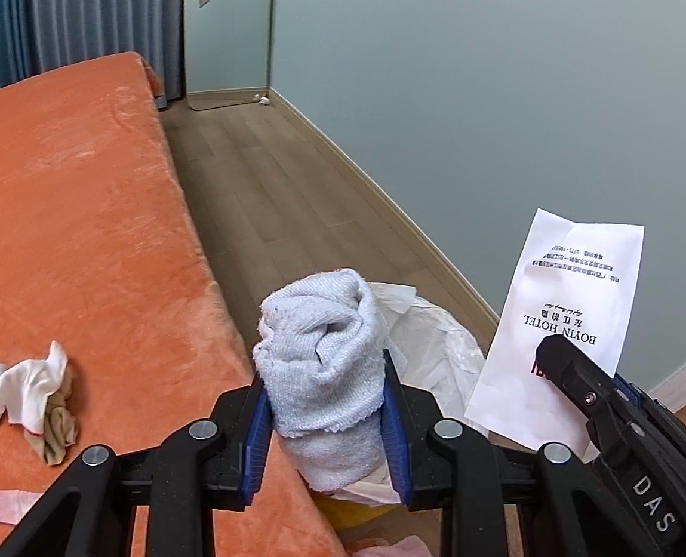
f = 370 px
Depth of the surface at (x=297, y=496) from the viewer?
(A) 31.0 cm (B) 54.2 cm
(A) 31.0 cm
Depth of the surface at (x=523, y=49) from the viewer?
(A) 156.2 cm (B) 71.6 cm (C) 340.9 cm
(B) 71.6 cm
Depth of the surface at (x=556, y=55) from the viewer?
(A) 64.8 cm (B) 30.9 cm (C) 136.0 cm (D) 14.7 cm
(A) 64.8 cm
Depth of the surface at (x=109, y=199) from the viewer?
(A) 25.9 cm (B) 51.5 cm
(B) 51.5 cm
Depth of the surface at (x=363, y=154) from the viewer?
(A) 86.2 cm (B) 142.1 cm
(B) 142.1 cm
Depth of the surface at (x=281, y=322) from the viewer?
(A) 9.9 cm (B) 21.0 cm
(A) 9.9 cm
